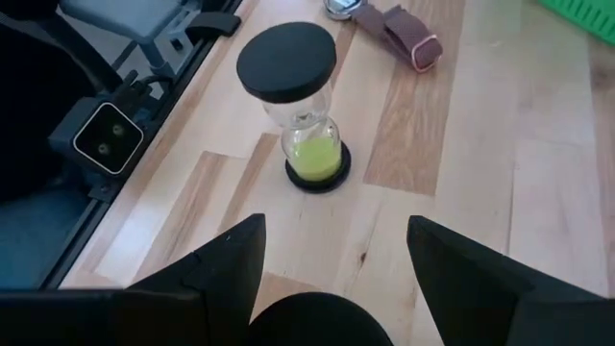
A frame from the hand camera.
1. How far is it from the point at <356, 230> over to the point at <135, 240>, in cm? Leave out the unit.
16
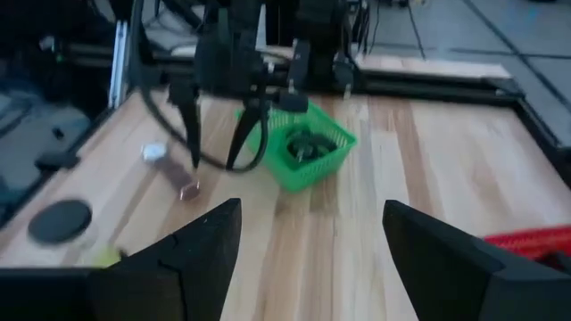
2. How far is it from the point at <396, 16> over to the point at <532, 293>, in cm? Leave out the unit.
404
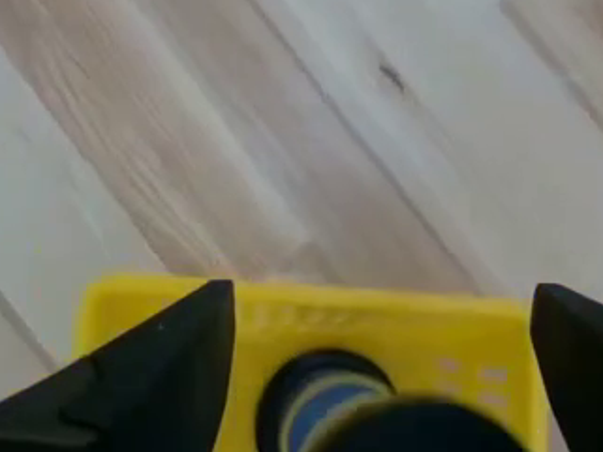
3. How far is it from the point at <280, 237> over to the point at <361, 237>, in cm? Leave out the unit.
3
